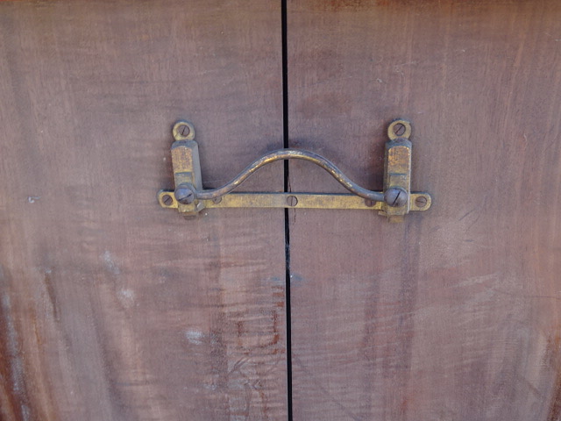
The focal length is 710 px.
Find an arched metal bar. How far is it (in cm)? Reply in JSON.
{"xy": [290, 156], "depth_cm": 46.6}
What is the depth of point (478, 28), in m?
0.459
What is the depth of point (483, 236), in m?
0.500
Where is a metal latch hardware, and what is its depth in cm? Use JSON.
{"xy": [358, 196], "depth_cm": 48.1}
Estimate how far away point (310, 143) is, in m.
0.490
